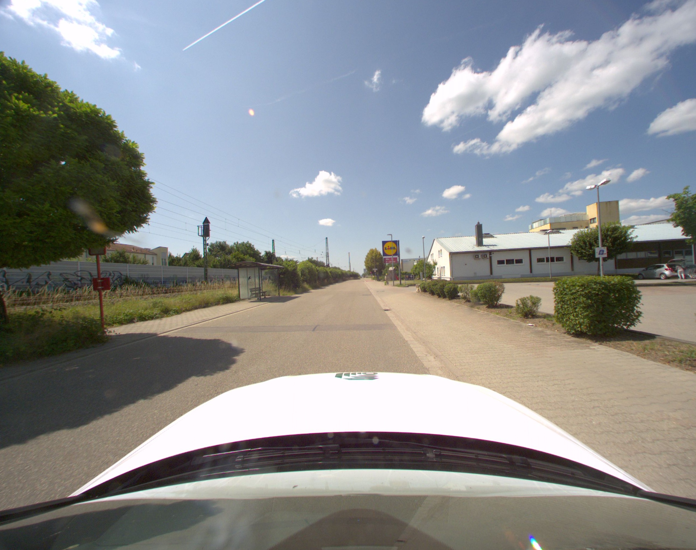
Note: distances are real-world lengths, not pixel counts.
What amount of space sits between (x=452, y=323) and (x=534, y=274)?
33.7 m

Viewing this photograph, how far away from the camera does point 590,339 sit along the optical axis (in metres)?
5.12

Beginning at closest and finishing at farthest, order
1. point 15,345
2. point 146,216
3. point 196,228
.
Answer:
point 15,345 → point 146,216 → point 196,228

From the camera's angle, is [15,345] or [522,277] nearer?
[15,345]

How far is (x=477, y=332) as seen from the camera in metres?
6.53

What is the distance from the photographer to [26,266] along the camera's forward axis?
5.53 metres

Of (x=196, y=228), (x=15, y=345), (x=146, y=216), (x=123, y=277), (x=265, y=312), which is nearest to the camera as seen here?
(x=15, y=345)

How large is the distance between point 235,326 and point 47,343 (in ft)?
13.7

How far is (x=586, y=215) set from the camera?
56466 mm

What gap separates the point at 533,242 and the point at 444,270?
12.4 meters

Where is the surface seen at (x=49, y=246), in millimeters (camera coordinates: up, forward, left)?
(569, 5525, 6438)

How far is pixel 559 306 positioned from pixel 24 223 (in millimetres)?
10637

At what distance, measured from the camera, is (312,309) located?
13009 millimetres

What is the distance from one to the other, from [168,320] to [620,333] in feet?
44.3

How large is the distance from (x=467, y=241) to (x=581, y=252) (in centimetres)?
1391

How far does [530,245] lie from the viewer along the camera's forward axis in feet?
117

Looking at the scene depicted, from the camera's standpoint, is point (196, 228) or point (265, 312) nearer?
point (265, 312)

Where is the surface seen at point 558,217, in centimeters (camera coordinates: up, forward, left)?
(1212, 5757, -4543)

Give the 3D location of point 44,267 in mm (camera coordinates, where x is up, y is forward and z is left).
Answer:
(143, 5944, 7041)

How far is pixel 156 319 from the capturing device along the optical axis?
33.4ft

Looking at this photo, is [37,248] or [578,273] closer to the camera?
[37,248]

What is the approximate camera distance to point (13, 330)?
480 centimetres

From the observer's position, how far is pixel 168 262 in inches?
2564
